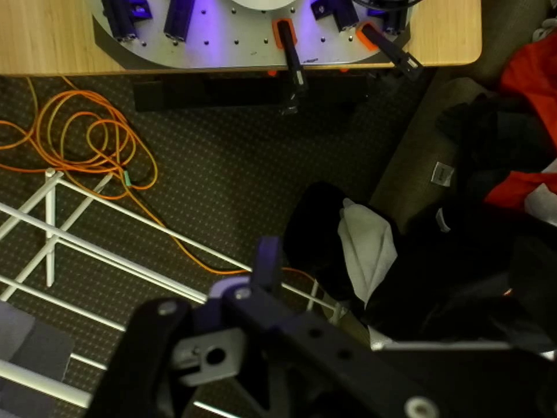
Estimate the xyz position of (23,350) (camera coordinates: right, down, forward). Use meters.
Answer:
(-0.281, 0.157, 0.500)

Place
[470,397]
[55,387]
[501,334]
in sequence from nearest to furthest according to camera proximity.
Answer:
[470,397]
[55,387]
[501,334]

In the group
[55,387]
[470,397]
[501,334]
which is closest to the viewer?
[470,397]

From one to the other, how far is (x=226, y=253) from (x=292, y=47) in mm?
864

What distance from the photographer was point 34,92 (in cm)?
128.0

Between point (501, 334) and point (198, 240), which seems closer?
point (501, 334)

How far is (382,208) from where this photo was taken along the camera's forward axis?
98.7 centimetres

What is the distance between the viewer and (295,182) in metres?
1.343

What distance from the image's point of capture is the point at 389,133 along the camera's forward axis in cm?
134.7

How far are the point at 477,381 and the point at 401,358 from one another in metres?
0.016

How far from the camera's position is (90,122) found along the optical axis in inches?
51.14

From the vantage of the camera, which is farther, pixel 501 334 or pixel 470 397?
pixel 501 334

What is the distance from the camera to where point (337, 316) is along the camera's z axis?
104.2 centimetres

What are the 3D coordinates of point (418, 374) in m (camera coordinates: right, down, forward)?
(0.029, 0.034, 0.085)

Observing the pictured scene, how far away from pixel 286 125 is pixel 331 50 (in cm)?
72.2

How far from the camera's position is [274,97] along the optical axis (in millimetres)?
1263

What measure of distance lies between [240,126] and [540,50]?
0.816 m

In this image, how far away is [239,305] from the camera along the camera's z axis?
11.2 centimetres

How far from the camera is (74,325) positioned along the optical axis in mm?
1339

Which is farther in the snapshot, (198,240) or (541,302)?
(198,240)

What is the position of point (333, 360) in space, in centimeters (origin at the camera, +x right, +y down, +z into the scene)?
(1.1, 3.0, 8.3)

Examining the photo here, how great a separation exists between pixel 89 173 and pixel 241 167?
43.9cm

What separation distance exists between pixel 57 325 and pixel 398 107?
1.241 m
